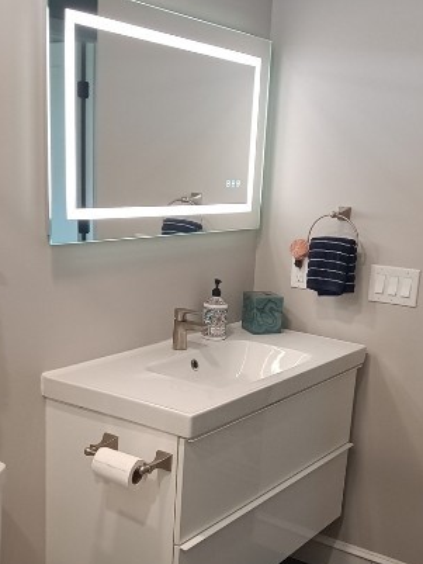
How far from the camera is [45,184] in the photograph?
6.66ft

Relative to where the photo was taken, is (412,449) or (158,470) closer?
(158,470)

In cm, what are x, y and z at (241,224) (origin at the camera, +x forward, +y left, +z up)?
(275, -10, 20)

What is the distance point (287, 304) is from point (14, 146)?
123cm

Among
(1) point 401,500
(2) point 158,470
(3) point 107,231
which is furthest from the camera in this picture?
(1) point 401,500

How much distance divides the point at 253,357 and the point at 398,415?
0.54 m

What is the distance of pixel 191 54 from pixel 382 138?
25.8 inches

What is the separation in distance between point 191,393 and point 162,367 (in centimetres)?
34

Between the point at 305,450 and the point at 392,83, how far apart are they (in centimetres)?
118

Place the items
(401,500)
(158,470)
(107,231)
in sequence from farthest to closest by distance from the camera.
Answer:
(401,500)
(107,231)
(158,470)

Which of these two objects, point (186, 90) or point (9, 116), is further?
point (186, 90)

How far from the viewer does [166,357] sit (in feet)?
7.70

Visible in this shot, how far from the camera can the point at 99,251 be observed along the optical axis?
7.26 ft

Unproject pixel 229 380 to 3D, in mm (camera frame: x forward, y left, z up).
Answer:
(2460, -58, -313)

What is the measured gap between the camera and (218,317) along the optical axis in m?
2.52

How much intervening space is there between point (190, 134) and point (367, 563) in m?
1.61

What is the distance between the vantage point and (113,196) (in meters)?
2.22

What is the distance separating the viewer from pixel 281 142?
110 inches

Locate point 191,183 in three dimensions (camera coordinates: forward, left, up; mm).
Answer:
(2511, 61, 303)

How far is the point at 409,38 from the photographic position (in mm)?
2488

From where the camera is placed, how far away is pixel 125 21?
7.17ft

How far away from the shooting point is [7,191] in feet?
6.37
